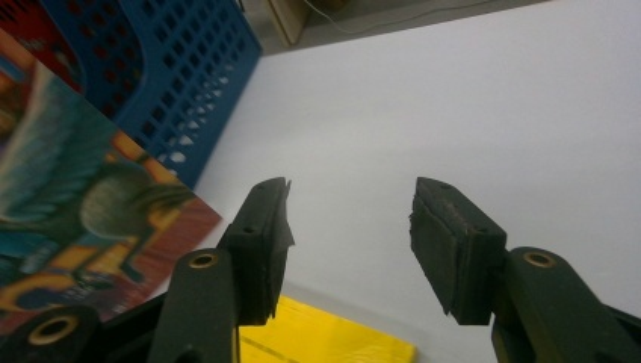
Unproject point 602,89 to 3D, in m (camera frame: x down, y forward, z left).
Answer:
(-0.061, 0.216, -0.187)

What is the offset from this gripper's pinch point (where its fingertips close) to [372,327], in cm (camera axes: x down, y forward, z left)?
(7.5, 7.0, -2.1)

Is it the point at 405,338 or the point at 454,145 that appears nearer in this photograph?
the point at 405,338

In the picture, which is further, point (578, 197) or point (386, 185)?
point (386, 185)

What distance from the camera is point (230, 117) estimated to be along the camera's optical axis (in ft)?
1.152

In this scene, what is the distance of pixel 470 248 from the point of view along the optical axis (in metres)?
0.071

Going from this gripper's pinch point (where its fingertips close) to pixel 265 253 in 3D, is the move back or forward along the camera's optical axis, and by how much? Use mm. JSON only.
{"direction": "back", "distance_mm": 37}

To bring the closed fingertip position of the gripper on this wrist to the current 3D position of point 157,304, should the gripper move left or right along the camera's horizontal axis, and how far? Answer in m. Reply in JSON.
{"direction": "left", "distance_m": 0.042}

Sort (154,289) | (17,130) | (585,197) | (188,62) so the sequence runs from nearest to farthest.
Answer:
(17,130)
(585,197)
(154,289)
(188,62)

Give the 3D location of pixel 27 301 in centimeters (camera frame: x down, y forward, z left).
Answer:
(7.0, 18.9, 16.9)

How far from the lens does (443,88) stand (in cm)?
26.7

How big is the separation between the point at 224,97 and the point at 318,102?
0.339 feet

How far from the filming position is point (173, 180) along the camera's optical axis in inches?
8.98

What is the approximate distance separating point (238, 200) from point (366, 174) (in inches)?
4.32

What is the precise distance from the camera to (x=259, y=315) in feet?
0.256

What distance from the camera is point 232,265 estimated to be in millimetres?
72

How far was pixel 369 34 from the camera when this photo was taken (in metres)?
1.560

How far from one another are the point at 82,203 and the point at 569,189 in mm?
284

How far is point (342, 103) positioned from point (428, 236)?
0.227m

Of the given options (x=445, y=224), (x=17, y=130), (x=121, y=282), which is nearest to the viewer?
(x=445, y=224)

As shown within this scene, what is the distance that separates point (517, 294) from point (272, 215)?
5.6cm

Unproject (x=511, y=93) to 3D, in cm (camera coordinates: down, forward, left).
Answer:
(-6.5, 24.1, -14.1)

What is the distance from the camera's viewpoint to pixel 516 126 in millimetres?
223

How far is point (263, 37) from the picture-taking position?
75.82 inches

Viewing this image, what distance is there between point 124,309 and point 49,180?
0.111m

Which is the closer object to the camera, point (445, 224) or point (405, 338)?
point (445, 224)

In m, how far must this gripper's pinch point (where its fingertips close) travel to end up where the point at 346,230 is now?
0.114
